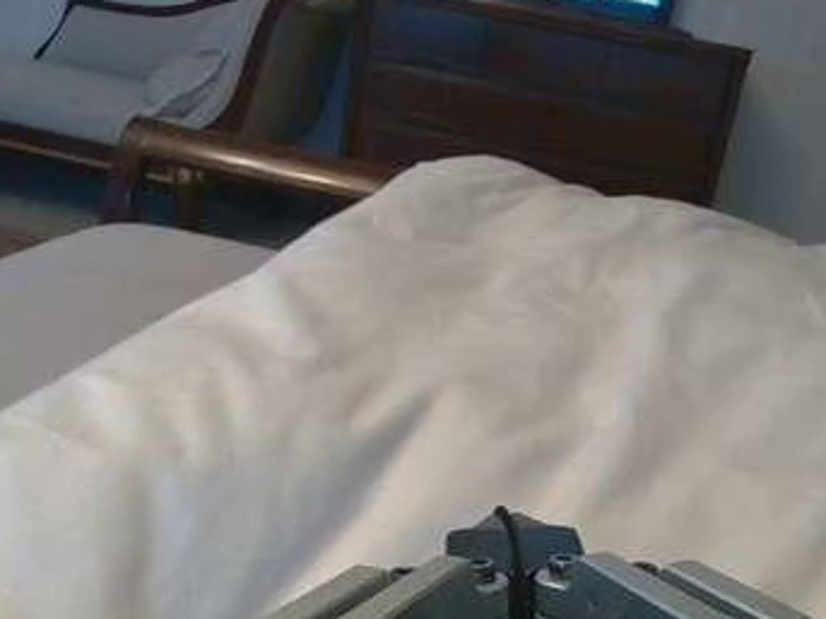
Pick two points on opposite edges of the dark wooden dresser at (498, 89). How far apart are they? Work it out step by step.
Actual size ≈ 112.5 cm
Opposite edges: (352, 68), (731, 125)
Size in pixels = √((731 - 352)² + (125 - 68)²) = 383 px
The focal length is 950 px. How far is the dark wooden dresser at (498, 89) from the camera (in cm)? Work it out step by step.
Distance = focal length × actual size / size in pixels = 950 × 112.5 / 383 = 279.0 cm
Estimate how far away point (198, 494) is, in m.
0.382
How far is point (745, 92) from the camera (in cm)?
316.4
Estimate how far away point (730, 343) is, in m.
0.738
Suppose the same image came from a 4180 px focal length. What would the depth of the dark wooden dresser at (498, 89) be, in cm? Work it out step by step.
Distance = focal length × actual size / size in pixels = 4180 × 112.5 / 383 = 1227.8 cm
